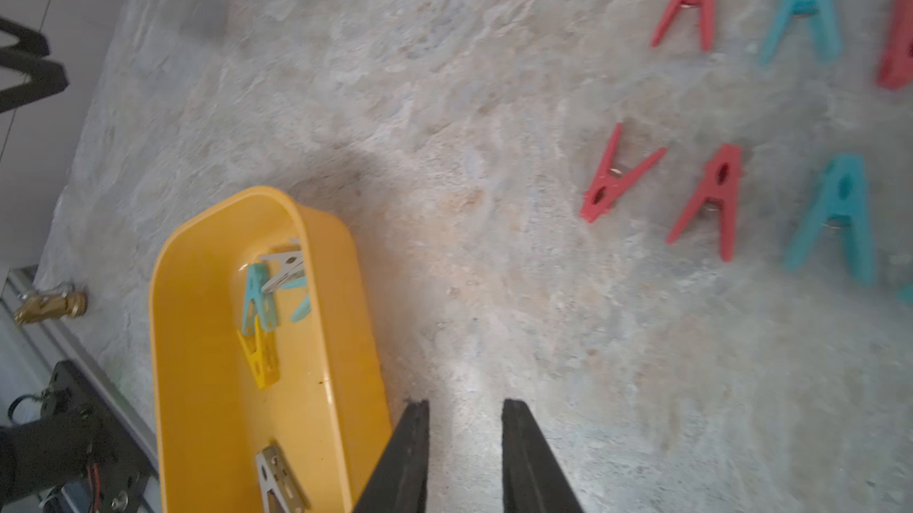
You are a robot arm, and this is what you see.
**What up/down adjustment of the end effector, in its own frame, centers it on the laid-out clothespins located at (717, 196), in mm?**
up: 9 mm

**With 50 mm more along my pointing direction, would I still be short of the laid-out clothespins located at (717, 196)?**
yep

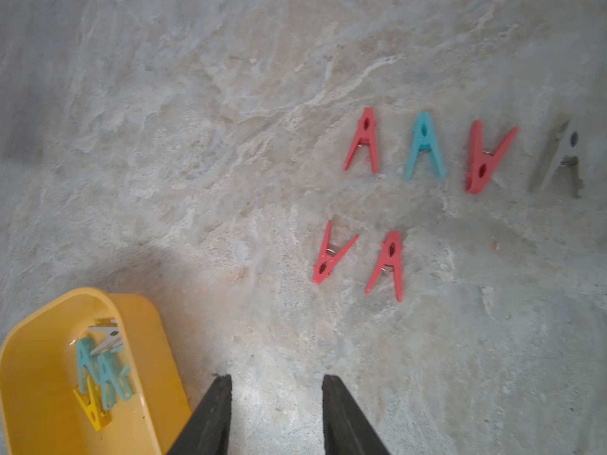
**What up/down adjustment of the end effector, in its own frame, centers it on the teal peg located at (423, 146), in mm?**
up: 57 mm

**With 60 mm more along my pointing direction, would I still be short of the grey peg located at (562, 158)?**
yep

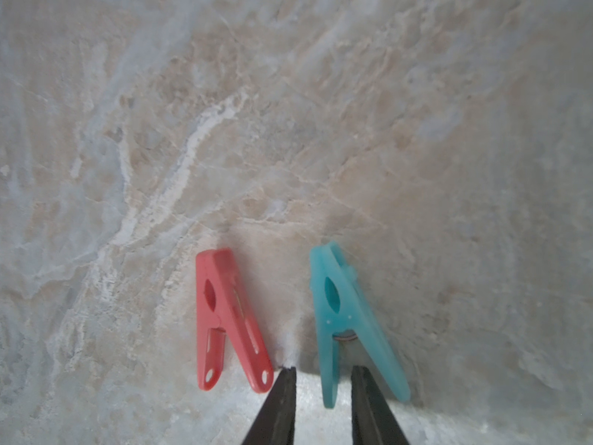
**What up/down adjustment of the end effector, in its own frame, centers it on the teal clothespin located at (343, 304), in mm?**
up: 31 mm

